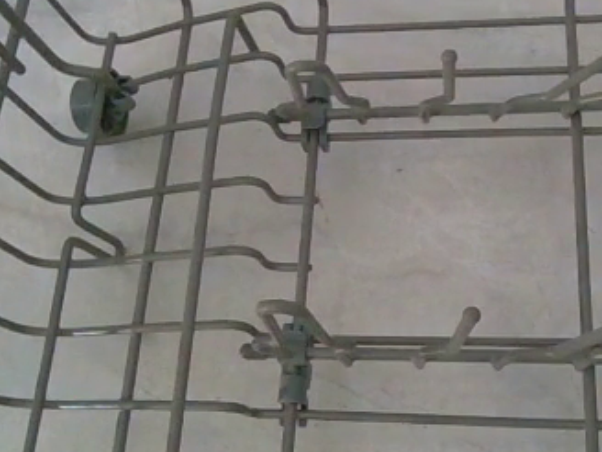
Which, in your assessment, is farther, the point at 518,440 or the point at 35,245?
the point at 35,245

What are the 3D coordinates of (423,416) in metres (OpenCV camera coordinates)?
(0.050, 0.077, 0.290)

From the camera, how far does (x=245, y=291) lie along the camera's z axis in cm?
32.9

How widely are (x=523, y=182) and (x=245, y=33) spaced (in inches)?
6.02

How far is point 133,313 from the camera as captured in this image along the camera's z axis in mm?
337

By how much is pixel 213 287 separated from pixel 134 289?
1.50 inches

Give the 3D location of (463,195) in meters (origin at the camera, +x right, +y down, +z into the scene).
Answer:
(0.074, -0.014, 0.325)

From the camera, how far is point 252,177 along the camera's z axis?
352mm

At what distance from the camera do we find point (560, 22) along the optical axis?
34.7 centimetres

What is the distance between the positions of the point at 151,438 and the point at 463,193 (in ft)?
0.570

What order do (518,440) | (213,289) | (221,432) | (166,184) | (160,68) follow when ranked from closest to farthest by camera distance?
1. (518,440)
2. (221,432)
3. (213,289)
4. (166,184)
5. (160,68)

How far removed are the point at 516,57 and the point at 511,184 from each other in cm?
6.9

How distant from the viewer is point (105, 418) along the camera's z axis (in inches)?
12.68

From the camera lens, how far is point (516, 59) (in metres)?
0.346

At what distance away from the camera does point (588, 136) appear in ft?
1.056

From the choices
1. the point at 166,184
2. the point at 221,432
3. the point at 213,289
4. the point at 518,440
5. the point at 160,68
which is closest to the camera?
the point at 518,440

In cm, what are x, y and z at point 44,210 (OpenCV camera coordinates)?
(-12.6, -0.8, 37.0)

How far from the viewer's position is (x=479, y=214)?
1.048 feet

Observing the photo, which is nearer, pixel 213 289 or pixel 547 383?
pixel 547 383

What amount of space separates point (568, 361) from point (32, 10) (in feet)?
1.144

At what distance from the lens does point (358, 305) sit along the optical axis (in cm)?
31.6

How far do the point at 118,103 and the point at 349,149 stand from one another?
0.370ft

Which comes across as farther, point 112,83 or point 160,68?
point 160,68
